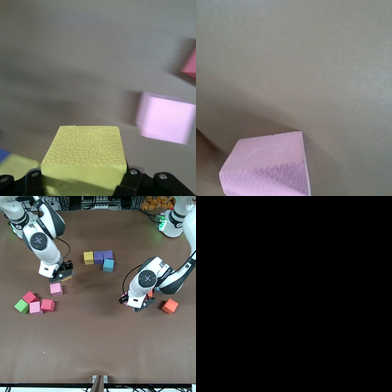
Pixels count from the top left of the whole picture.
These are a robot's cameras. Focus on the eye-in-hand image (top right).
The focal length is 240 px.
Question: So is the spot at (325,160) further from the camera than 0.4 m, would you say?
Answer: No.

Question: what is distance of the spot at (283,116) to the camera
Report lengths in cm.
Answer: 21.7 cm.

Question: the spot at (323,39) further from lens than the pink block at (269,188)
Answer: Yes.

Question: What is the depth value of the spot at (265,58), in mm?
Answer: 208 mm.

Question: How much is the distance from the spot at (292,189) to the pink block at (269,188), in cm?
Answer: 1.6 cm.

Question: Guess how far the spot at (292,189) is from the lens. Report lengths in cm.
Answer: 16.2 cm.

